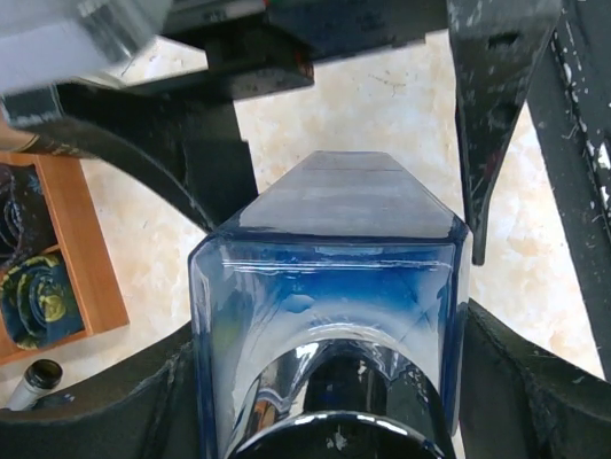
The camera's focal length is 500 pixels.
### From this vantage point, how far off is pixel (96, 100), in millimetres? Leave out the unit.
146

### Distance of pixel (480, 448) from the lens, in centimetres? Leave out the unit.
10.8

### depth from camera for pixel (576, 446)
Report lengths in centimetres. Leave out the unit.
6.3

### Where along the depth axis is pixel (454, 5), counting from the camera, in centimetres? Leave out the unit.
9.7

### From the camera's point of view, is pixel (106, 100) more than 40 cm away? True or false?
false

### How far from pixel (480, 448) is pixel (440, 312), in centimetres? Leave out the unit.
3.6

